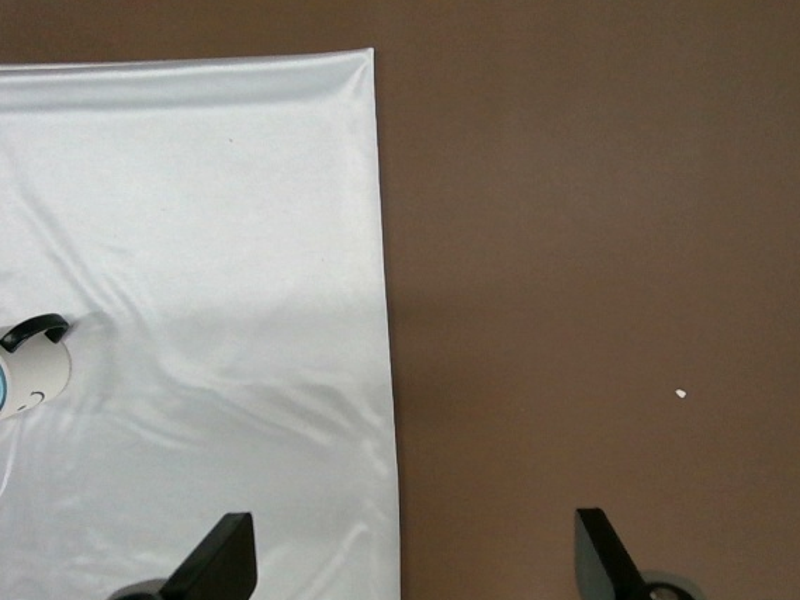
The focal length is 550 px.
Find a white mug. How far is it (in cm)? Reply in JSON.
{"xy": [35, 363], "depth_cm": 53.9}
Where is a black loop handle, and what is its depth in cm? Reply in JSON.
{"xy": [51, 323], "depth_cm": 56.0}
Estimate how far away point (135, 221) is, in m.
0.561
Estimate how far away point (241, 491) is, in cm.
60.0
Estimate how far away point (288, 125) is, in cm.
54.1
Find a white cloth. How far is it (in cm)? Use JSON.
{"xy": [191, 211], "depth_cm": 55.8}
